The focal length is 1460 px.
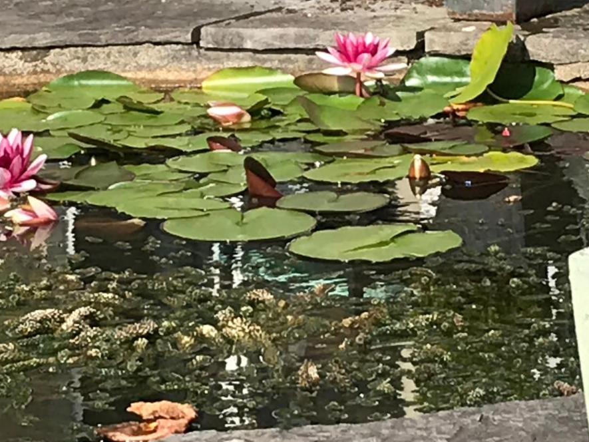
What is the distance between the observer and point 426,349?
91.9 inches

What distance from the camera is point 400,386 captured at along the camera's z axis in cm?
219

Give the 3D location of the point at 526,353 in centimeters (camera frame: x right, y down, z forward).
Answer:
(37, 21, 232)

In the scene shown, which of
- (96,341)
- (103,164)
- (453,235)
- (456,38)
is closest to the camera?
(96,341)

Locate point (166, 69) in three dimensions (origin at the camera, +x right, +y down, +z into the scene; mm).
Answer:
(-394, -467, 4516)

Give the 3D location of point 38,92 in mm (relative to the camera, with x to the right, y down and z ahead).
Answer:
(-744, -375, 4264)

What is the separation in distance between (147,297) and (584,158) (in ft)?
4.28

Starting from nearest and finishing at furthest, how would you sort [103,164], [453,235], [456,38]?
[453,235] < [103,164] < [456,38]

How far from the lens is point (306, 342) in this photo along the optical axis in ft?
7.86

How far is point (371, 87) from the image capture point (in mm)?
4140

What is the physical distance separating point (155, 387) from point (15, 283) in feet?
1.97

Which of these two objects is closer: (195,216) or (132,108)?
(195,216)

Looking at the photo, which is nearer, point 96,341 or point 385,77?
point 96,341

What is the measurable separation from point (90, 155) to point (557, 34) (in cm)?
139

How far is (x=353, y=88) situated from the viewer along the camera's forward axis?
159 inches

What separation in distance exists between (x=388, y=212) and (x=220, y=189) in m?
0.39

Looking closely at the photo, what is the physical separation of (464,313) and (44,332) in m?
0.71

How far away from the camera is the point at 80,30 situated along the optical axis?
15.1ft

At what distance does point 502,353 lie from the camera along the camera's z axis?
2317 mm

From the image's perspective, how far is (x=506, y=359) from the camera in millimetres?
2292

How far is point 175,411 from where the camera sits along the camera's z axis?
2.09m

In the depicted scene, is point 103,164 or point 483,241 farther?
point 103,164

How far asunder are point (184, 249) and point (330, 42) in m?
1.57
